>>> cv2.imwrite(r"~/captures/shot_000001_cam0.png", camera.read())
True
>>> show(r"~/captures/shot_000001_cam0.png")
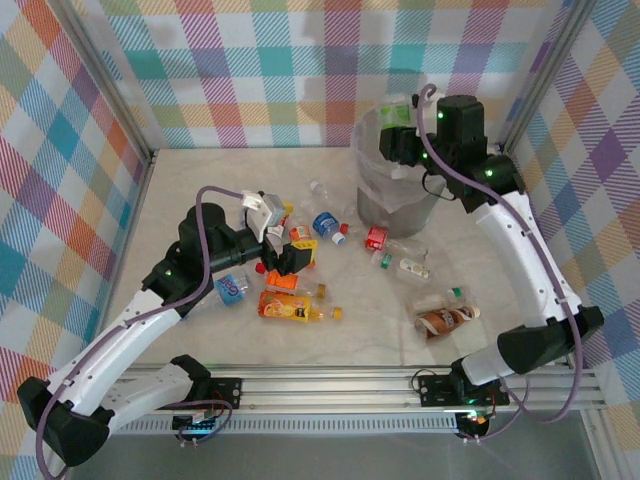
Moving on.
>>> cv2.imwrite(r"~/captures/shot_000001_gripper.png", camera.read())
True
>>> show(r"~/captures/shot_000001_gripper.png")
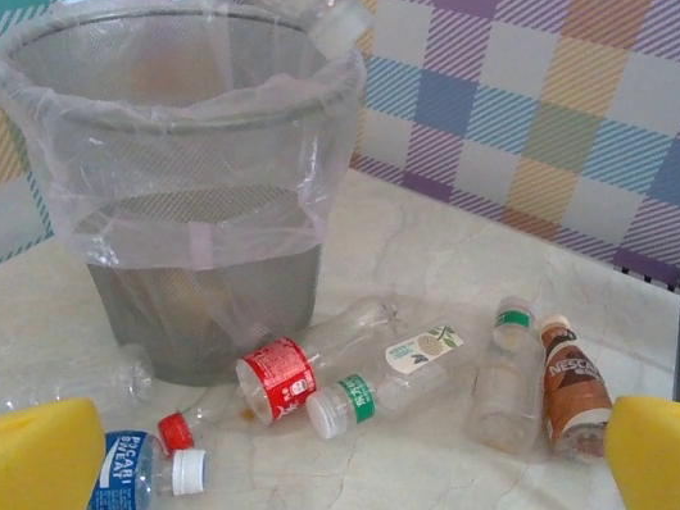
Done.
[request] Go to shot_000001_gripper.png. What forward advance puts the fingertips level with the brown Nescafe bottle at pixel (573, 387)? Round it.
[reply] 27 cm
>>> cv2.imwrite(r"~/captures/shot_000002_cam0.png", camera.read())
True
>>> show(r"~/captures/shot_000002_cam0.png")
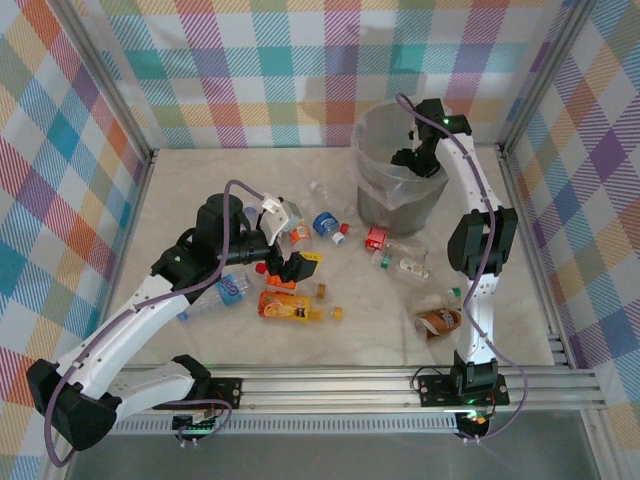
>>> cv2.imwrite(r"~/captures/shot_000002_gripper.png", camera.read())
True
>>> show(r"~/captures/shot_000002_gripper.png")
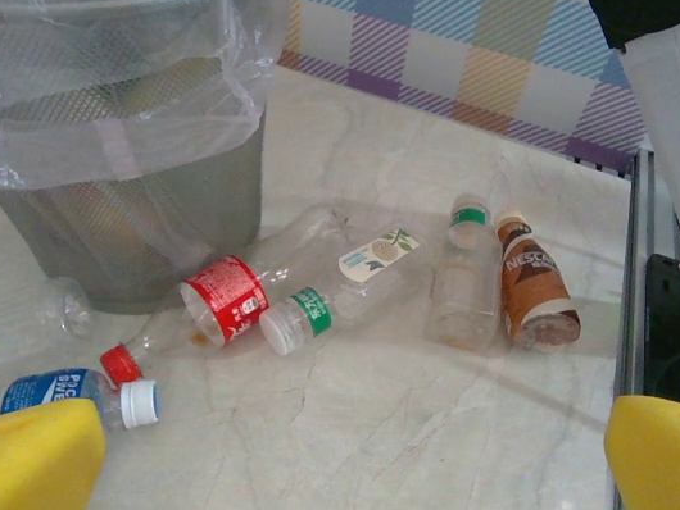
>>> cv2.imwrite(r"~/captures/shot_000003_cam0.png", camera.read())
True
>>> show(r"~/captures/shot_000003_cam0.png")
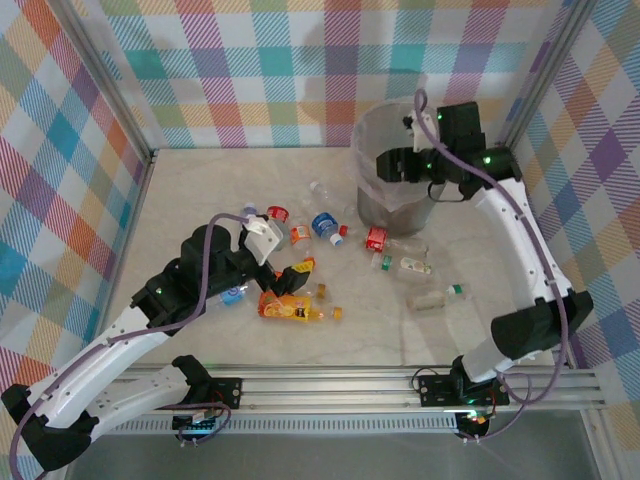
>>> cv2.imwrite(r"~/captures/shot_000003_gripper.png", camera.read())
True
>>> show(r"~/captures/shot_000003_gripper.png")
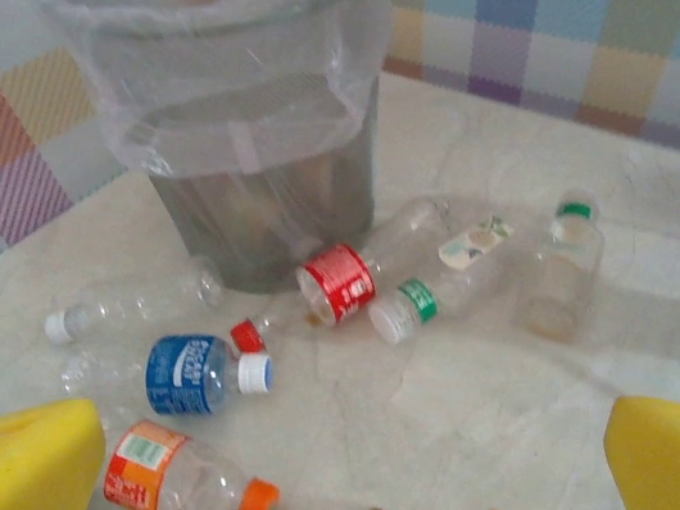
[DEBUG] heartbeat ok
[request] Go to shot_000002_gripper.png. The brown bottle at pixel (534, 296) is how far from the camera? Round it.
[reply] 42 cm
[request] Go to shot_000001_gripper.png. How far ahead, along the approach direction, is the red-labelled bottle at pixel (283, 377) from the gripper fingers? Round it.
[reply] 26 cm
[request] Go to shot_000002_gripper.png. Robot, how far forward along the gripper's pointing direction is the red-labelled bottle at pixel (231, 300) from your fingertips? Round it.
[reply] 26 cm
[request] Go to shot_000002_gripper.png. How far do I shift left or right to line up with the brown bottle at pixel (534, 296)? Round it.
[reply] right by 15 cm
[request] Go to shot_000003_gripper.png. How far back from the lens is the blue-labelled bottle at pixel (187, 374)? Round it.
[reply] 38 cm
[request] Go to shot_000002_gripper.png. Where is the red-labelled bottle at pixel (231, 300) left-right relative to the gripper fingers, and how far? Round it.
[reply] left by 9 cm
